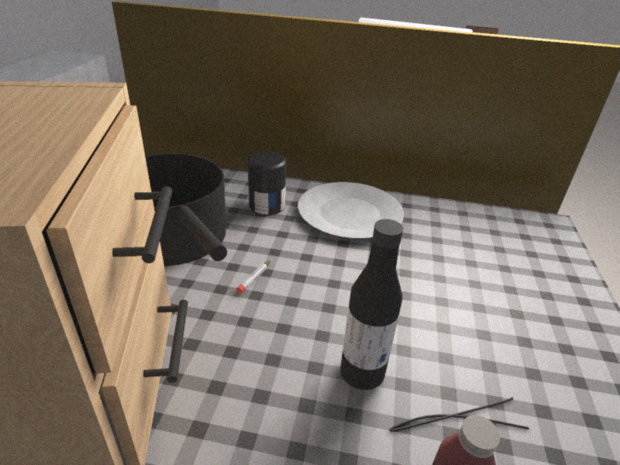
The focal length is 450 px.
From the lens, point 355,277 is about 75 centimeters away.
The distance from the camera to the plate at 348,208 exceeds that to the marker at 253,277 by 20 centimeters.
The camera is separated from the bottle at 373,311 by 49 centimeters.
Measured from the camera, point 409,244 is 84 centimeters away.
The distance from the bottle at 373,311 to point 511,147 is 67 centimeters.
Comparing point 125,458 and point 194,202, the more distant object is point 194,202.
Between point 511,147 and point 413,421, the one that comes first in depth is point 413,421.
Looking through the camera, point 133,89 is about 108 centimeters away.
